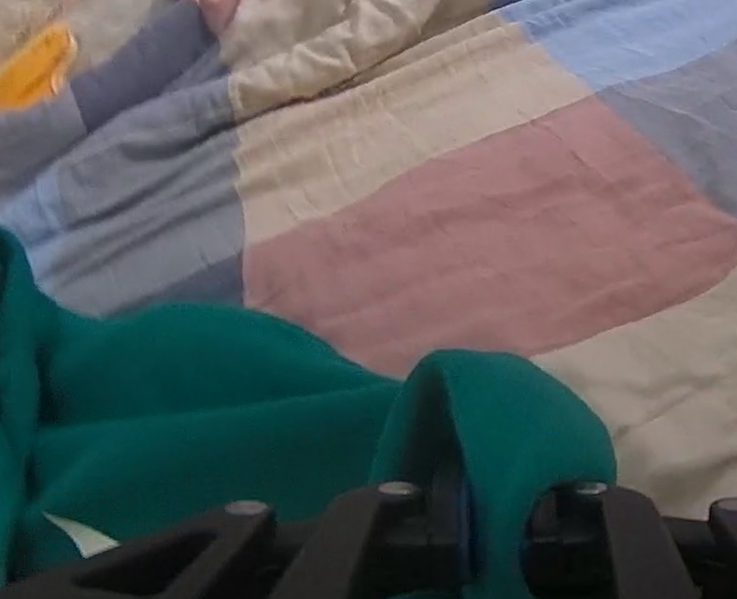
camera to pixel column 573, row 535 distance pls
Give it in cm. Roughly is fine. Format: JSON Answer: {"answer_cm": 9}
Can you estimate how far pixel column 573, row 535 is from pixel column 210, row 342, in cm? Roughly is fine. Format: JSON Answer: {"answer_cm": 22}
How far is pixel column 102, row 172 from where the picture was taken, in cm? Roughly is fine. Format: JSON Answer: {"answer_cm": 55}
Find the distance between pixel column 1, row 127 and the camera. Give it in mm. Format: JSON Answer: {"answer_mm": 550}
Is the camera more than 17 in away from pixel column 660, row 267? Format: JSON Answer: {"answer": false}
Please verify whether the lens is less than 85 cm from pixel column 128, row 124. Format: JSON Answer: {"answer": true}
